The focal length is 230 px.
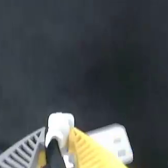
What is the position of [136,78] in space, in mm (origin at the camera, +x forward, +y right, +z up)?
(233, 50, 5)

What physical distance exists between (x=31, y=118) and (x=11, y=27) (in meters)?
0.091

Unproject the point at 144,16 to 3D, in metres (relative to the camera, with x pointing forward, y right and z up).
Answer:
(0.244, 0.060, 0.067)

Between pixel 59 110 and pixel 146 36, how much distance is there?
11.4 centimetres

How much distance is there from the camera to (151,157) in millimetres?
223

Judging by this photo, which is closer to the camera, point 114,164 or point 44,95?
point 114,164

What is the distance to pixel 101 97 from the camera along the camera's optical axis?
22.6 centimetres

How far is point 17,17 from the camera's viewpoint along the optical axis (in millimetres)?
228

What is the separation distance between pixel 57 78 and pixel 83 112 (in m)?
0.041

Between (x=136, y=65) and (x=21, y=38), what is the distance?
11.5cm

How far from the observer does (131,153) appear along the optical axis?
209mm

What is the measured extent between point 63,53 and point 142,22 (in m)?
0.085

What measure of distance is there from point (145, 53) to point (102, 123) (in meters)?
0.081

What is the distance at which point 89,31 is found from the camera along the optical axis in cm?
23.5

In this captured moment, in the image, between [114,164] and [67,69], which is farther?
[67,69]

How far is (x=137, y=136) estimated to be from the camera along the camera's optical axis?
0.224 m

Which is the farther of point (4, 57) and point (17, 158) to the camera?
point (4, 57)

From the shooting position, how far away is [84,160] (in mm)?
101

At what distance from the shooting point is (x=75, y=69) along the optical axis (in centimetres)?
22.7

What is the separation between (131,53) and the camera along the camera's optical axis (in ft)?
0.774

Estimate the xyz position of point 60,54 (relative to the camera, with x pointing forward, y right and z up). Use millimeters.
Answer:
(228, -23, 29)
